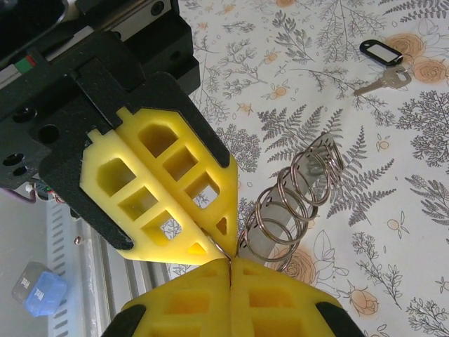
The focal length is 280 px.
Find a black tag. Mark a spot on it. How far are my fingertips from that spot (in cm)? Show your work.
Where the fingertips would meet: pixel (230, 272), depth ≈ 9.3 cm
Black tag: pixel (380, 51), depth ≈ 28.7 cm
Ahead = object depth − fingertip depth = 28.7 − 9.3 = 19.4 cm
Right of the fingertips ≈ 16.2 cm
Down from the fingertips ≈ -15.9 cm
Distance = √(ahead² + right² + down²) = √(19.4² + 16.2² + (-15.9)²) = 29.9 cm
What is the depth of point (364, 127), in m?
0.26
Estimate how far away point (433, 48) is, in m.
0.27
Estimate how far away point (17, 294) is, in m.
0.30
